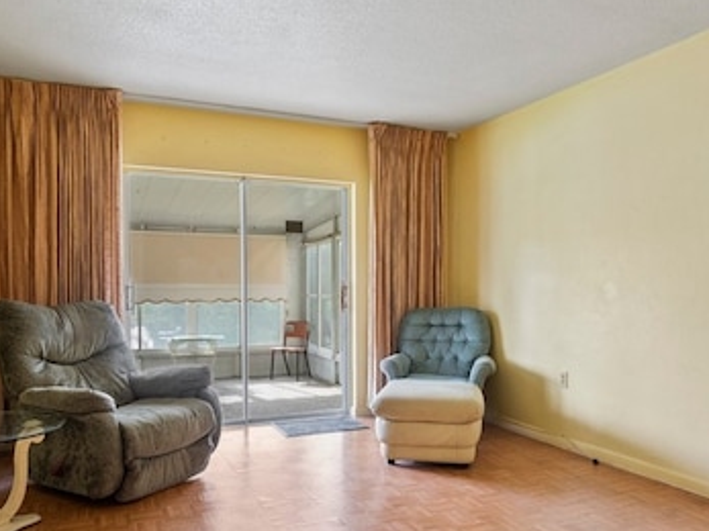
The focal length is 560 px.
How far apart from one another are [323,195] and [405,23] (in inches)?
89.1

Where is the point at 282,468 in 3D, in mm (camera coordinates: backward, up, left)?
(-3473, -1276, 448)

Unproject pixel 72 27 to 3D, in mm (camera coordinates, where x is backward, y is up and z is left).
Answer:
(-2913, 1238, 1469)

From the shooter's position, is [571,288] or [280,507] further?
[571,288]

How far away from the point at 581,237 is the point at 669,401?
1.17 metres

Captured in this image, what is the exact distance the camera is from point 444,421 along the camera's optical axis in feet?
11.3

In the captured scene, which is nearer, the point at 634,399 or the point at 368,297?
the point at 634,399

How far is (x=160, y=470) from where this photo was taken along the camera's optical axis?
2983mm

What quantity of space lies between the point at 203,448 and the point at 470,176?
3.15m

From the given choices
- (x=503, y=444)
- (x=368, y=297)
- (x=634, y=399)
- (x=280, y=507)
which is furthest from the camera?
(x=368, y=297)

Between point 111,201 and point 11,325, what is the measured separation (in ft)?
3.76

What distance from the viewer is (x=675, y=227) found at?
3185mm

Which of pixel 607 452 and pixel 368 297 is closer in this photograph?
pixel 607 452

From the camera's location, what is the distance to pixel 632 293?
3.44m

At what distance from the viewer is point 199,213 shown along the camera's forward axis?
457cm

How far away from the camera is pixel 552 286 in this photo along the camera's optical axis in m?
4.04

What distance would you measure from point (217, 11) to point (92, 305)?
2.02m

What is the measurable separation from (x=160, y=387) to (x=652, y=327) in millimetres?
3000

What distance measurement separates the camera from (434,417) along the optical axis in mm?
3434

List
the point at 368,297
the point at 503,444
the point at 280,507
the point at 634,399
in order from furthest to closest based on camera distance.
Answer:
the point at 368,297 → the point at 503,444 → the point at 634,399 → the point at 280,507

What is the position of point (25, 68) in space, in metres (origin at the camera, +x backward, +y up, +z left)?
(-3.48, 1.23, 2.05)

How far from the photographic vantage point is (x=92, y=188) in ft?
12.6

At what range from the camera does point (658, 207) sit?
328cm
